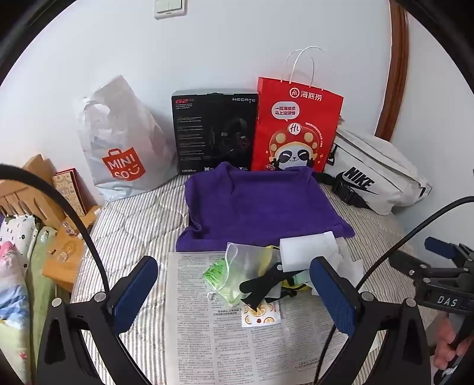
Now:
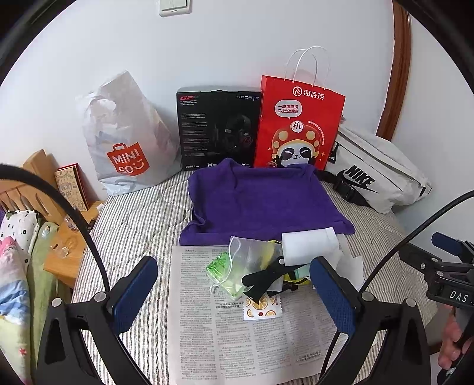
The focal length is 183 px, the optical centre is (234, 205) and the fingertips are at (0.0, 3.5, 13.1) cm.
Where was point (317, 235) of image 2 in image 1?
[316, 240]
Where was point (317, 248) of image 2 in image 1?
[316, 252]
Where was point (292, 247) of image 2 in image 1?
[290, 253]
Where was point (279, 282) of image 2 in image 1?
[278, 288]
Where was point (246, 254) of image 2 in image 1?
[243, 260]
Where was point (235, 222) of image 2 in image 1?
[232, 227]
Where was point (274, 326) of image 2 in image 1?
[272, 333]
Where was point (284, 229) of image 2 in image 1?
[282, 234]
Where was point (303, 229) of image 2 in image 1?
[301, 234]
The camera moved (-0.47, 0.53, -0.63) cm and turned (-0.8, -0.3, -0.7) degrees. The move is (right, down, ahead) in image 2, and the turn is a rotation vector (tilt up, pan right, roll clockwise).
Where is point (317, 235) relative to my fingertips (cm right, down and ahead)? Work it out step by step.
Same point in image 1: (316, 240)
Lens distortion: small
With the camera's turn undone = (316, 240) rotated by (0.8, 0.3, 0.7) degrees = (317, 238)
Shift in y = 238 - 235 = 3 px, too small to triangulate
Depth ≈ 28.4 cm
Right of the camera ≈ 14.1 cm
Down from the camera ≈ 5.1 cm
Offset = (right, down, depth) - fingertips = (14.1, 5.1, 28.4) - (0.0, 3.5, 13.1) = (14.1, 1.6, 15.3) cm
Between the fingers? no
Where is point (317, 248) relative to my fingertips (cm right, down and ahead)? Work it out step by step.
Same point in image 1: (316, 252)
Lens distortion: small
With the camera's turn undone = (316, 252) rotated by (0.8, 0.3, 0.7) degrees = (316, 250)
Shift in y = 250 - 248 = 2 px, too small to triangulate
Depth ≈ 27.1 cm
Right of the camera ≈ 13.6 cm
Down from the camera ≈ 7.0 cm
Offset = (right, down, depth) - fingertips = (13.6, 7.0, 27.1) - (0.0, 3.5, 13.1) = (13.6, 3.5, 14.0) cm
Between the fingers? no
